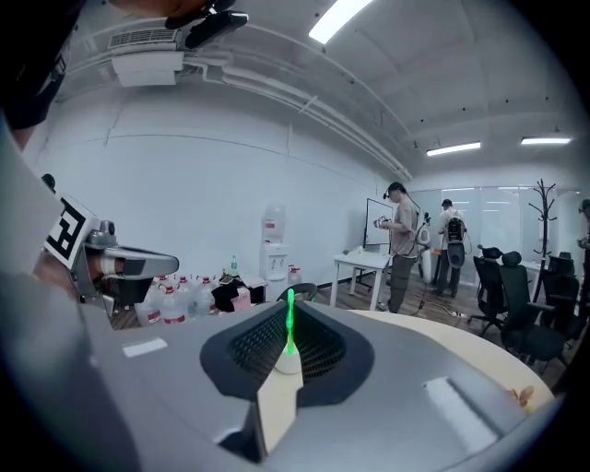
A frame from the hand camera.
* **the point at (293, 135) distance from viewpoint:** 1.918 meters
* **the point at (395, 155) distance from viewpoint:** 3.077 meters
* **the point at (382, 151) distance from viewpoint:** 2.282 meters
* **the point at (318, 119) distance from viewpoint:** 1.705 meters
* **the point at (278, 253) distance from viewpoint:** 1.646 meters
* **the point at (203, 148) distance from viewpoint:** 1.359 meters
